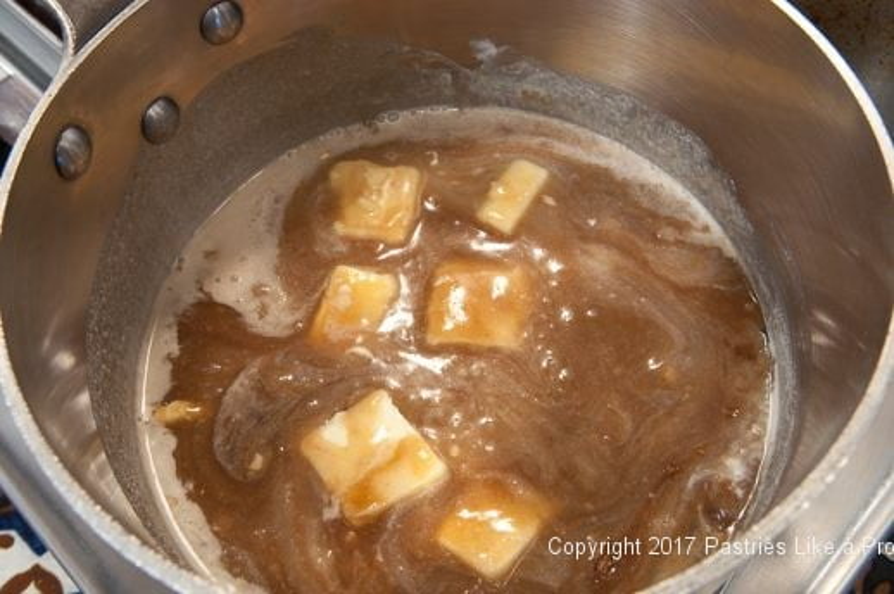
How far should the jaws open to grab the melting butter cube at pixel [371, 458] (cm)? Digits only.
3.7
